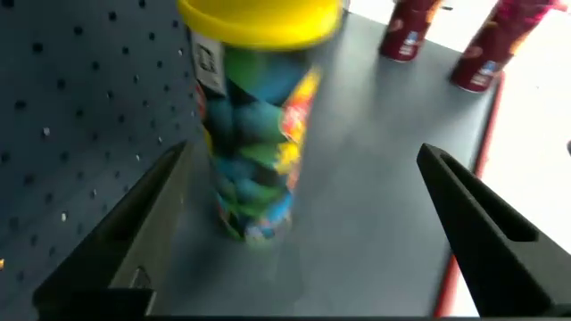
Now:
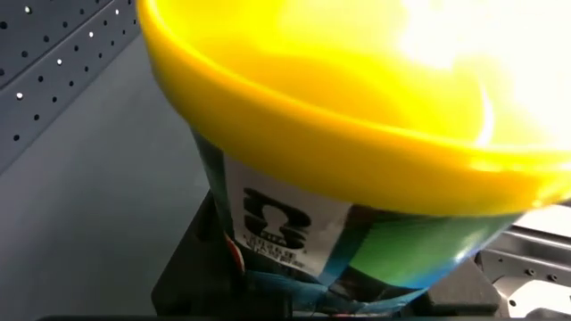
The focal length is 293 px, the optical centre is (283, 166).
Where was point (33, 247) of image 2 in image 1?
[195, 212]
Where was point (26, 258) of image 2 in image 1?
[190, 218]
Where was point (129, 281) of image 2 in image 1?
[256, 261]
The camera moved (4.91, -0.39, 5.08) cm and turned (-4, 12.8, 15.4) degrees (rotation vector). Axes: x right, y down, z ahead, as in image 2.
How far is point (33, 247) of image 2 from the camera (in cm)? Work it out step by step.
Match in image 1: (195, 212)
Lens distortion: small
Corrected for the turn = (195, 212) rotated by (4, -12.8, -15.4) degrees = (134, 227)
Parallax in x = 134 − 33 = 101 px
Pixels from centre = 134 − 283 = -149 px
Depth = (focal length × move right − pixels from centre × move ahead) / parallax = (293 × 4.91 − (-149) × 5.08) / 101 = (1438.63 − (-756.92)) / 101 = 2195.55 / 101 = 21.7 cm
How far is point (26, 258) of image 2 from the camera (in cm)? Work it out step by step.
Match in image 1: (190, 218)
Lens distortion: small
Corrected for the turn = (190, 218) rotated by (4, -12.8, -15.4) degrees = (130, 235)
Parallax in x = 130 − 26 = 104 px
Pixels from centre = 130 − 283 = -153 px
Depth = (focal length × move right − pixels from centre × move ahead) / parallax = (293 × 4.91 − (-153) × 5.08) / 104 = (1438.63 − (-777.24)) / 104 = 2215.87 / 104 = 21.3 cm
